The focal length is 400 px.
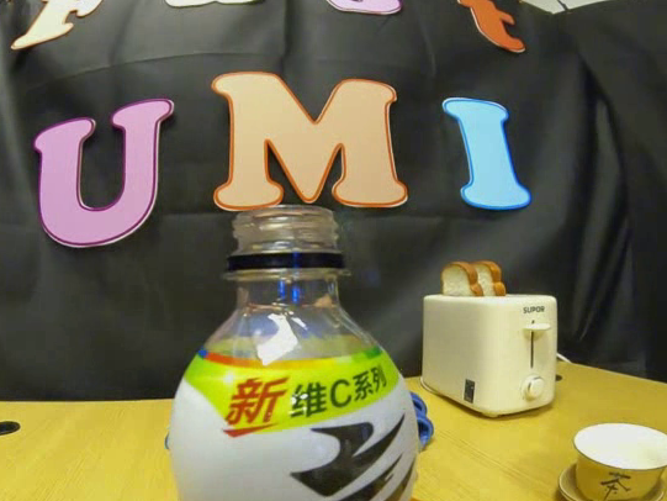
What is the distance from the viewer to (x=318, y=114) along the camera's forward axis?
0.708 m

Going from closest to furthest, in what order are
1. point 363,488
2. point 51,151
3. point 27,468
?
point 363,488
point 27,468
point 51,151

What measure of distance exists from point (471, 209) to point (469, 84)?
1.147 ft

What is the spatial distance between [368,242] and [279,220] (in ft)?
1.970

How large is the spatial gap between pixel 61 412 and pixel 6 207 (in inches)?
17.87

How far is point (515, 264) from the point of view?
2.484 feet

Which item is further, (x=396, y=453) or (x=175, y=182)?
(x=175, y=182)

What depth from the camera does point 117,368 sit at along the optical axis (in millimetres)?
571

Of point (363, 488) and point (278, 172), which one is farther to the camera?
point (278, 172)

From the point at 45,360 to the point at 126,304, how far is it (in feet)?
0.674

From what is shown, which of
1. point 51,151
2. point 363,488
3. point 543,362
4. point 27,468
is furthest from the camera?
point 51,151

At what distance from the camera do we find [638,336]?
30.84 inches

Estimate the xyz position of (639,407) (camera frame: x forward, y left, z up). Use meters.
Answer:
(0.393, -0.442, -0.217)

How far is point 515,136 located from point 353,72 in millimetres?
388

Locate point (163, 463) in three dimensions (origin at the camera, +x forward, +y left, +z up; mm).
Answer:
(307, 167, -230)

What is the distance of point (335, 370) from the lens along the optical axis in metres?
0.083

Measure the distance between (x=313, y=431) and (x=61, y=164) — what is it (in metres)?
0.761

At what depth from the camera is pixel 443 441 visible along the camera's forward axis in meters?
0.353

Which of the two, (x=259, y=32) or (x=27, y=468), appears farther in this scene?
(x=259, y=32)

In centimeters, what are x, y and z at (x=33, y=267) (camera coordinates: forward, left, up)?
(56.2, 53.0, -0.5)

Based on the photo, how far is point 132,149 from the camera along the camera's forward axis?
0.628m

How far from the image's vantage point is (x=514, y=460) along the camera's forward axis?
11.47 inches

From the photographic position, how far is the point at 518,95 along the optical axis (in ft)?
2.731
